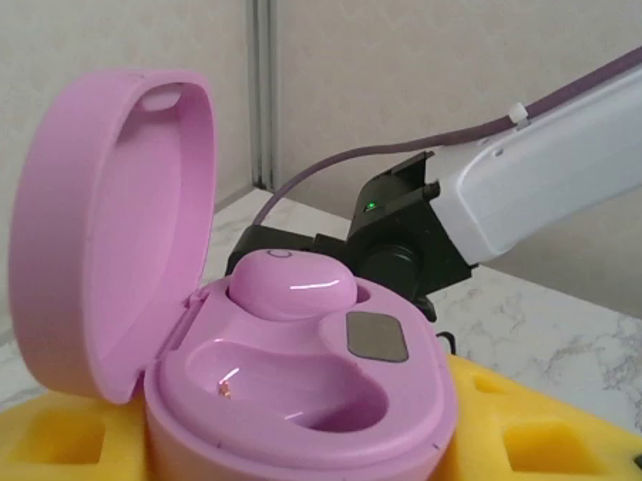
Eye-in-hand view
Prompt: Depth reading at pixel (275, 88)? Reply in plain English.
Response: The depth is 0.896 m.

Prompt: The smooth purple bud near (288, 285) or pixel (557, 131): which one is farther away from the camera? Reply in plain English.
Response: Pixel (557, 131) sits farther back.

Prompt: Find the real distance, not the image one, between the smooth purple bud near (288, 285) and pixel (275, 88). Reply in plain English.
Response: It's about 0.852 m.

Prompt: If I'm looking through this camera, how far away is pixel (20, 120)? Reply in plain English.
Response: I'd say 0.566 m.

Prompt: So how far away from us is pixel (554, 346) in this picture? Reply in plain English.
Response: Approximately 0.637 m.

